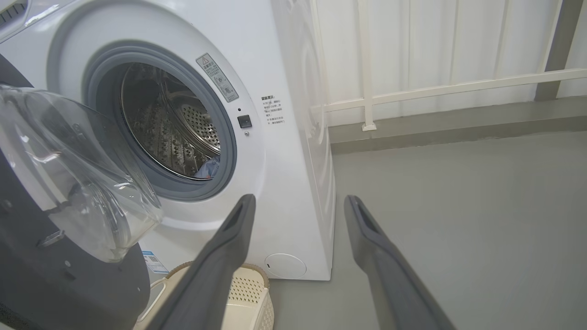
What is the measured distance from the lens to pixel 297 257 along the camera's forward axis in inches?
20.38

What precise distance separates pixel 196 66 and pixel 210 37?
59mm

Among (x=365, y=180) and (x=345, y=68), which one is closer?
(x=365, y=180)

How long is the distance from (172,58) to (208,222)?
36.1 centimetres

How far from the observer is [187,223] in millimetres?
551

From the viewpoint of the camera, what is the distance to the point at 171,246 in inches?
23.48

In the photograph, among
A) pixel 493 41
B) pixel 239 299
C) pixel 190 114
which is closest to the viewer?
pixel 239 299

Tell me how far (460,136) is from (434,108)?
210 mm

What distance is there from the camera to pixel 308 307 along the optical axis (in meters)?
0.512

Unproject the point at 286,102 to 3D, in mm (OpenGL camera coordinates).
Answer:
(-7, 94, -344)

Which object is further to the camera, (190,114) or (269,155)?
(190,114)

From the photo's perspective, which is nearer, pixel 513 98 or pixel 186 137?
pixel 186 137

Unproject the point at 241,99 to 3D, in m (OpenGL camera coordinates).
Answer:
(-0.083, 0.106, -0.373)

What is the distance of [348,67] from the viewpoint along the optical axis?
40.84 inches

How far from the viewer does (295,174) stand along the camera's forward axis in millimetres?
406

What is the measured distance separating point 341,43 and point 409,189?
0.687 meters

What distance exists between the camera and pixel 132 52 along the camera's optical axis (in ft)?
1.189

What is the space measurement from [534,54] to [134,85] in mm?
1481

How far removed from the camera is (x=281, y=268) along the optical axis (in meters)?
0.551

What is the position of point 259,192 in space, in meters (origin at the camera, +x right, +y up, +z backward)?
(-0.062, -0.058, -0.445)

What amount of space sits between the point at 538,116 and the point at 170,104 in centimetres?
145.9

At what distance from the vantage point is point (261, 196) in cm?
44.6

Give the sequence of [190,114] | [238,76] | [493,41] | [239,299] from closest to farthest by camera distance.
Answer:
[238,76] < [239,299] < [190,114] < [493,41]
